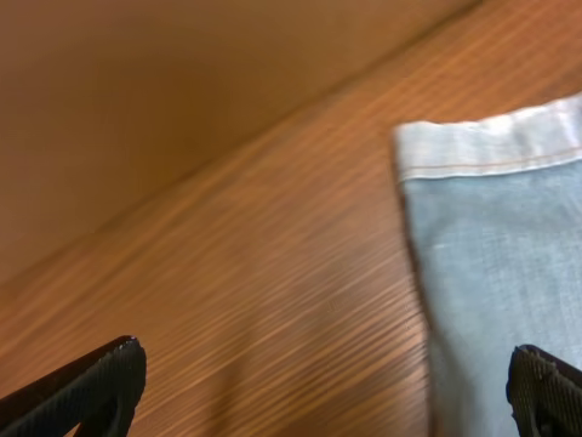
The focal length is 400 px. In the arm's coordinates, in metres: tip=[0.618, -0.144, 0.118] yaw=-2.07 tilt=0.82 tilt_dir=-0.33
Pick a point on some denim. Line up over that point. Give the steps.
Denim: at (560, 189)
Spot straight below the gripper: (366, 360)
Offset right in the image ≈ 0.111 m
Offset up in the image ≈ 0.091 m
Image right, in the arm's axes = (cos(yaw), sin(yaw)) = (cos(-2.07), sin(-2.07)) = (-0.479, -0.878)
Image up, in the arm's axes = (-sin(yaw), cos(yaw)) = (0.878, -0.479)
Move = offset right * image right + offset up * image up = 0.111 * (-0.479, -0.878) + 0.091 * (0.878, -0.479) = (0.027, -0.141) m
Target = tip + move = (0.618, -0.144) + (0.027, -0.141) = (0.645, -0.285) m
Length of the move = sqrt(0.027^2 + (-0.141)^2) = 0.144 m
Lined up to begin with (within 0.02 m)? 0.144 >= 0.02, so no
